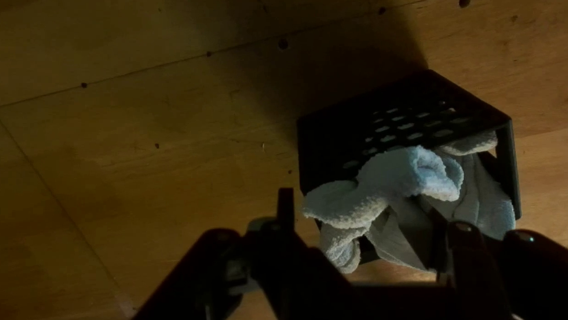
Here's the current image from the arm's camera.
Q: What distance is the spot at pixel column 312, row 107 from the camera at, in cm?
A: 33.3 cm
Q: For this image, is the camera closer to the towel at pixel column 390, row 178 or not, when compared with the spot at pixel column 451, row 156? Return a boolean.
A: True
Q: Answer this for the image: the spot at pixel column 19, row 281 closer to the camera than the spot at pixel column 71, row 175? Return a boolean.
A: False
